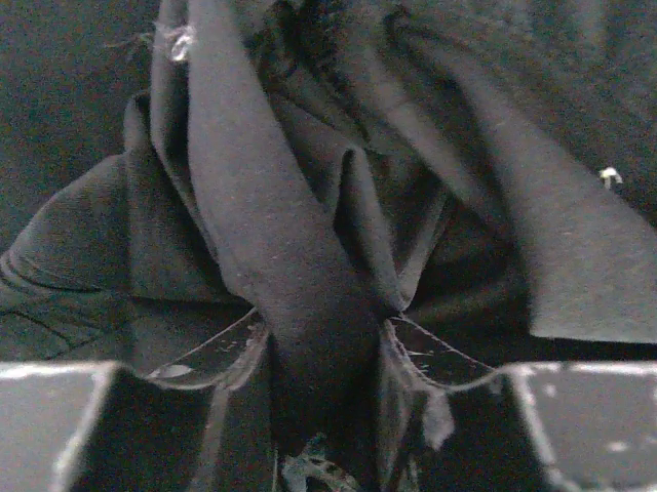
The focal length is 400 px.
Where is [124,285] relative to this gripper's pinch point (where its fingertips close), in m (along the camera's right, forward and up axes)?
(-0.077, 0.002, 0.004)

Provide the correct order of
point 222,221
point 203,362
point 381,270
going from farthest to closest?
point 381,270, point 222,221, point 203,362

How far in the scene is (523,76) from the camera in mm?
134

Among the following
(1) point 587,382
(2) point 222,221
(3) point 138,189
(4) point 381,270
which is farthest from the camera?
(3) point 138,189

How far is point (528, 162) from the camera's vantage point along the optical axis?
0.396 ft

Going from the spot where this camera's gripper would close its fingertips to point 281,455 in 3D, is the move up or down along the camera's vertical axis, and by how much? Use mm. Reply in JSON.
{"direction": "down", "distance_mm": 39}

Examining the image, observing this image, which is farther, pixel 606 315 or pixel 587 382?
pixel 606 315

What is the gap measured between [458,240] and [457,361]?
7.6cm

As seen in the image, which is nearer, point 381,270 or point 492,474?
point 492,474

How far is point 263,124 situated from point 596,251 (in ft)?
0.326

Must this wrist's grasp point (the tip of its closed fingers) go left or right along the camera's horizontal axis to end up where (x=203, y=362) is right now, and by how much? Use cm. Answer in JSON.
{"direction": "left", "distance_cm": 2.3}

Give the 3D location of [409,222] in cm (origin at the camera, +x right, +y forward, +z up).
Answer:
(2.8, 14.5, 0.9)

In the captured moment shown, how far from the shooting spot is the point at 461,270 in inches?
5.78

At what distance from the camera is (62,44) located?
14.0 centimetres

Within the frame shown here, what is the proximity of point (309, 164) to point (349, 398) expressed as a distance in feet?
0.235

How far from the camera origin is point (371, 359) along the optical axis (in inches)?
3.88

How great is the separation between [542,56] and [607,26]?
25mm

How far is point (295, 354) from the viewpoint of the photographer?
98mm

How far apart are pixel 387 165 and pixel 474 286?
5.4cm

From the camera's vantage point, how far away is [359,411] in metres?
0.111

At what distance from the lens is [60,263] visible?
0.463 ft

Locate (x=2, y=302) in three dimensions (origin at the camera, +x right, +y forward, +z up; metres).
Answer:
(-0.127, 0.153, -0.022)

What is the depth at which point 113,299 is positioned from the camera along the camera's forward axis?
0.158 m

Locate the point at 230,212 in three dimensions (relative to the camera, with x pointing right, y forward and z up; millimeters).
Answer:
(-25, 101, 9)

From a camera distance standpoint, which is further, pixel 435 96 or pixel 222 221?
pixel 435 96

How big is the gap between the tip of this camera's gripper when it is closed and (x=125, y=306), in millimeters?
81
